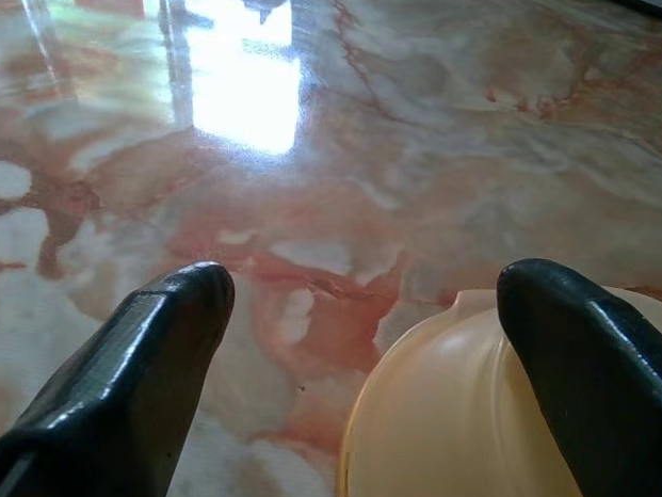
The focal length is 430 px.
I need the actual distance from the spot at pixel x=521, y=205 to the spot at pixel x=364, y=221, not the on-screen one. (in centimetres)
Approximately 9.2cm.
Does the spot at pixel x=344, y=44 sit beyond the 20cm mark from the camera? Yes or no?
Yes.
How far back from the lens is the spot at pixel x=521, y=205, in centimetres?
Approximately 23.0cm.
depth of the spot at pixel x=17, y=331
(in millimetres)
Approximately 142mm.
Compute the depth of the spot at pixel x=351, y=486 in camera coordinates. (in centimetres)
Approximately 12.6cm.
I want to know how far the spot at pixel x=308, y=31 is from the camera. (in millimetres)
Approximately 316mm.
